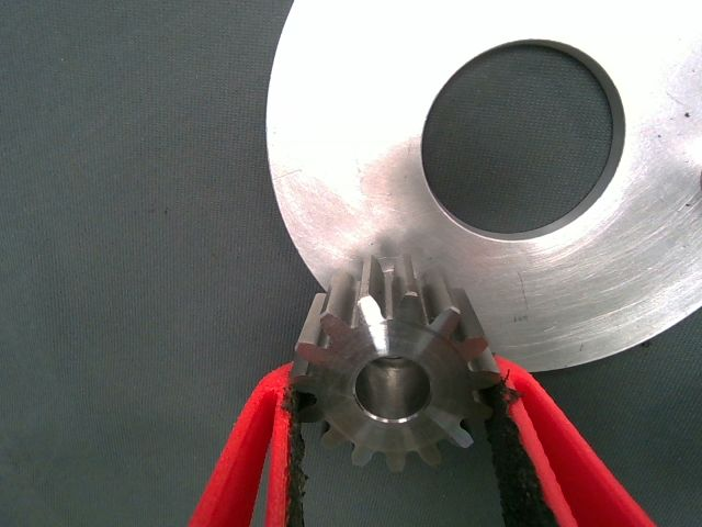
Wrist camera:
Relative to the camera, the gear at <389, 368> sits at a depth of 8.8 cm.
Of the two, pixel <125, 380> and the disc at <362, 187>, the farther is pixel <125, 380>.
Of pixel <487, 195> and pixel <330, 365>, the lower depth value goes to pixel <330, 365>.
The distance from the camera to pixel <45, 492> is 18.5 cm.
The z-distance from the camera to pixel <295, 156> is 11.6 cm.
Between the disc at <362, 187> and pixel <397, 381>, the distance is 5.5 cm.
